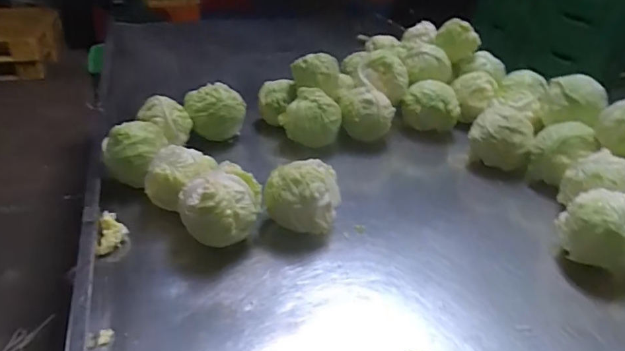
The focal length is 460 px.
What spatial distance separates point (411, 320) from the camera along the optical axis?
22.76 inches

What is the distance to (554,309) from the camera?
59.7cm

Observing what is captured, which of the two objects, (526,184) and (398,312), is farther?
(526,184)

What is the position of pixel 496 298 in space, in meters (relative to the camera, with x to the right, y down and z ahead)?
(0.243, 0.163, 0.605)

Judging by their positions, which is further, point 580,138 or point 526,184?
point 526,184

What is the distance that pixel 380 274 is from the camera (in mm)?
640

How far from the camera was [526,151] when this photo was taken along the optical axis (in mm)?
840

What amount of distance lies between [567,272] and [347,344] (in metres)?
0.358

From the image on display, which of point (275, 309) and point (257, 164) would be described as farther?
point (257, 164)

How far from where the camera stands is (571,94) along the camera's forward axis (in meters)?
0.812

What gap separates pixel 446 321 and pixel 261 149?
50.0 cm

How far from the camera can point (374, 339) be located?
0.557m

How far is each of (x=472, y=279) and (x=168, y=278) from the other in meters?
0.416

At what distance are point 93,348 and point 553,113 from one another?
2.693 ft

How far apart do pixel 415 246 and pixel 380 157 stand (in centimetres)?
34.1

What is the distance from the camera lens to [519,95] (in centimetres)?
90.5

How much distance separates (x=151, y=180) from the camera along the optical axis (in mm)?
678

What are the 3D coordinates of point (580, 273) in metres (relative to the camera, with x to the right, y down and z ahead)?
(0.390, 0.143, 0.668)

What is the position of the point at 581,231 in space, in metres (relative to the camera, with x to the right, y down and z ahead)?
(0.363, 0.076, 0.619)

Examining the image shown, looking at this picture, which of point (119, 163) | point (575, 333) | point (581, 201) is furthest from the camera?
point (119, 163)

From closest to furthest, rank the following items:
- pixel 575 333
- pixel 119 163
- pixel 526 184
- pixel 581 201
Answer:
pixel 575 333
pixel 581 201
pixel 119 163
pixel 526 184

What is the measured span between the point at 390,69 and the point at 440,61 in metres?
0.139

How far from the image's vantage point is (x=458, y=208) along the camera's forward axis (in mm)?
806
